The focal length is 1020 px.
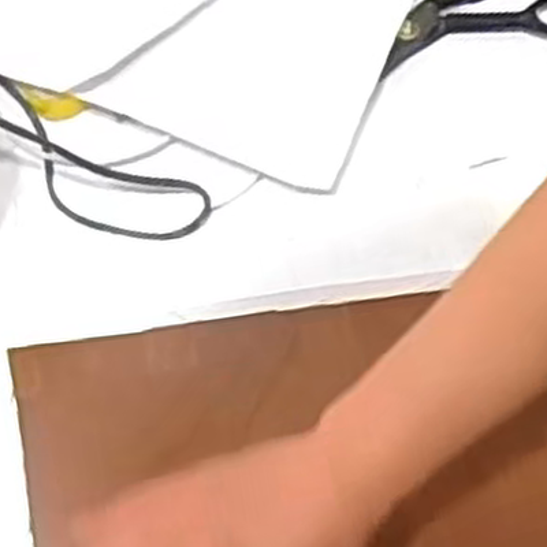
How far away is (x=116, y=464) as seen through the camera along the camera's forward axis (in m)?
0.559

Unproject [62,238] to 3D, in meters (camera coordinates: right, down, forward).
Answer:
(-0.129, -0.020, 0.633)

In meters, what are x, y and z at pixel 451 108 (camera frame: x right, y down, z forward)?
(0.114, -0.103, 0.677)

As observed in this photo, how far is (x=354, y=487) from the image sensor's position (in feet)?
1.429

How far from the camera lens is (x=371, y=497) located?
435 mm

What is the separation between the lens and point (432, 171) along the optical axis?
2.153 feet

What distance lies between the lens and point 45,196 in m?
0.649

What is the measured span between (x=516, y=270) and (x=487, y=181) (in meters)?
0.257

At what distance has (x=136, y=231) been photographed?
63.9 cm

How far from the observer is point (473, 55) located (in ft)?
2.290

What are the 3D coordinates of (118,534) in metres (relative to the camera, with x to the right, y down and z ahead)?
(-0.075, 0.126, 0.482)

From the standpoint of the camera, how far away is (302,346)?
58.9 centimetres

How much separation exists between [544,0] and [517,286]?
14.39 inches

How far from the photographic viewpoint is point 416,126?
669 mm
